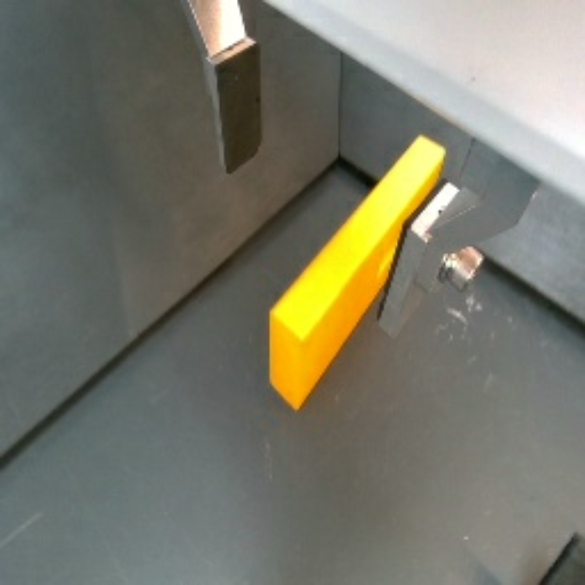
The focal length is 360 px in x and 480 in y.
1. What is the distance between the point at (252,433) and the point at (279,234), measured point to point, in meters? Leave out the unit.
0.118
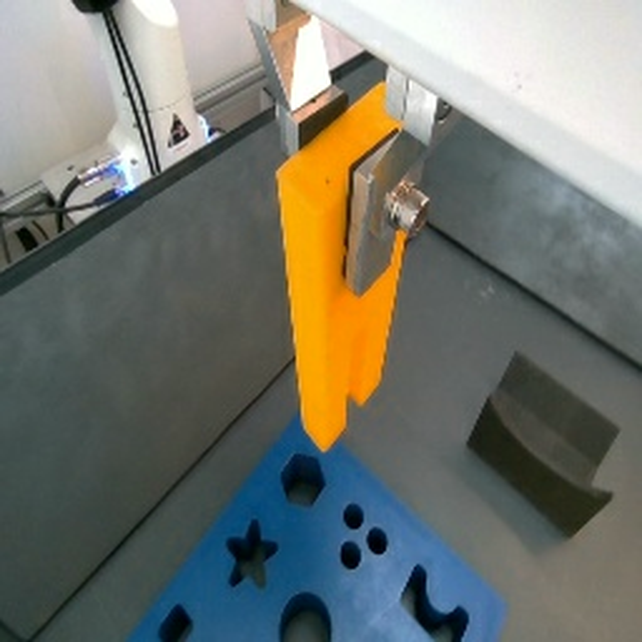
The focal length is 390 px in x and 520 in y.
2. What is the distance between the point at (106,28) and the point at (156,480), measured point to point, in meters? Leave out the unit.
0.420
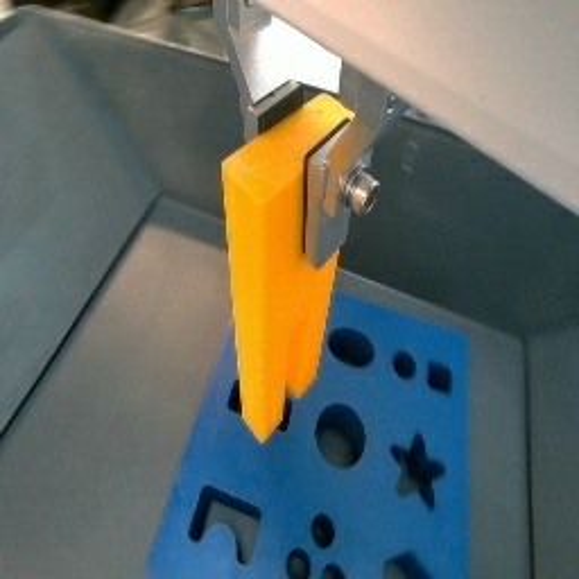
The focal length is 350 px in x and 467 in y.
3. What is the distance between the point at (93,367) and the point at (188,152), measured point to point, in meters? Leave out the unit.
0.221
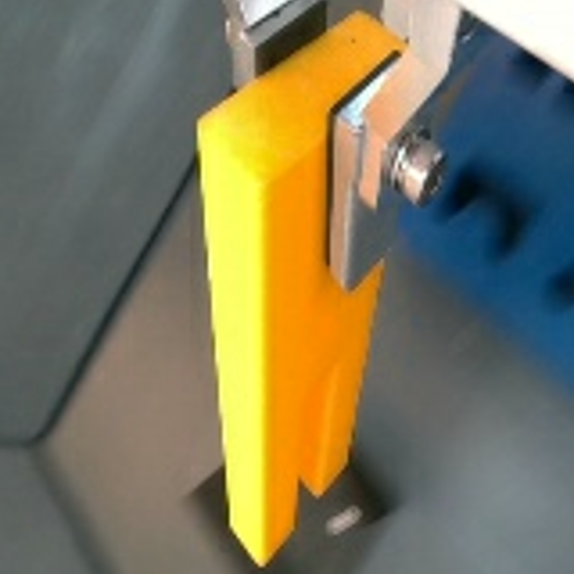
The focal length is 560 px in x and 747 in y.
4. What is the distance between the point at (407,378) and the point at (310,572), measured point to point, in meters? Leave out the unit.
0.130
